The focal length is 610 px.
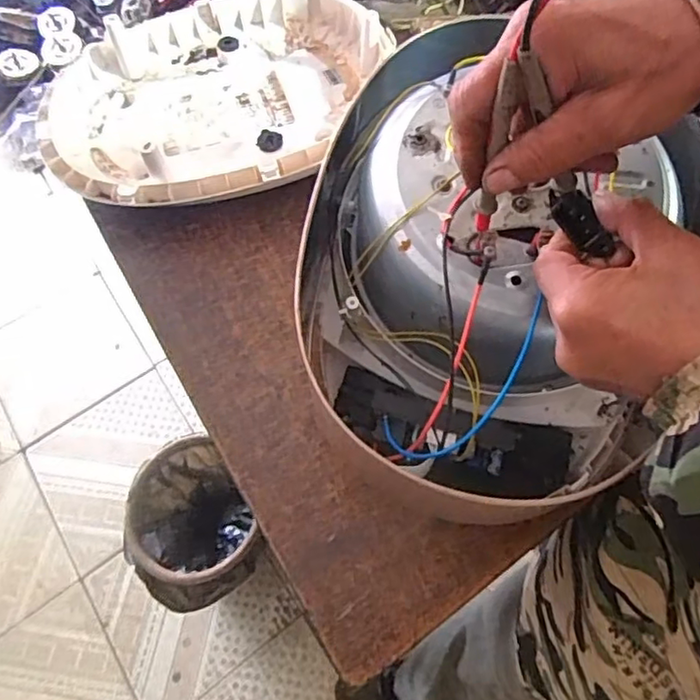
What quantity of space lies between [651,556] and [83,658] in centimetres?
103.6

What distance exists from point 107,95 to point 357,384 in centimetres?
42.2

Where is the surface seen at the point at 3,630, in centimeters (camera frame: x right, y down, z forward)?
(-59.6, 47.6, 119.5)

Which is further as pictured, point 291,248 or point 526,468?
point 291,248

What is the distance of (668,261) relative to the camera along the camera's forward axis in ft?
0.879

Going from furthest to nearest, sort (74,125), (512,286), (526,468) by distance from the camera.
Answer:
1. (74,125)
2. (526,468)
3. (512,286)

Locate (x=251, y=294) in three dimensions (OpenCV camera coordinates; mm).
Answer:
(-85, -52, 548)

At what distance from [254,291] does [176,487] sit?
2.235 ft

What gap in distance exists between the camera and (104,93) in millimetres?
626

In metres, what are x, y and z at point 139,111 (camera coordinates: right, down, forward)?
(-0.214, -0.247, 0.622)

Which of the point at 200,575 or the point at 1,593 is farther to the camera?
the point at 1,593

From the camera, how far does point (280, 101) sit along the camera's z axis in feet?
2.074

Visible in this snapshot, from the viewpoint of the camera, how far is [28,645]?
3.886 feet

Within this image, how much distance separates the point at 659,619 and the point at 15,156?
5.754 feet

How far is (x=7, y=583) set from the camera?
4.032 feet

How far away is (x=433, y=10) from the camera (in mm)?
691

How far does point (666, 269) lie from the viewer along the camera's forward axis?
26.7 cm

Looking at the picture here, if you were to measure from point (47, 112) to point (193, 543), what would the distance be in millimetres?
714

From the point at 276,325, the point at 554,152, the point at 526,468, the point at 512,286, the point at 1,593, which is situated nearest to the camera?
the point at 554,152

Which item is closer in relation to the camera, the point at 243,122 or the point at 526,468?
the point at 526,468

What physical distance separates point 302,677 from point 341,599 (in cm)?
77.4

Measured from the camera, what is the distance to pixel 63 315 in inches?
58.06

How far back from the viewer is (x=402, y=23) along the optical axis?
26.40 inches
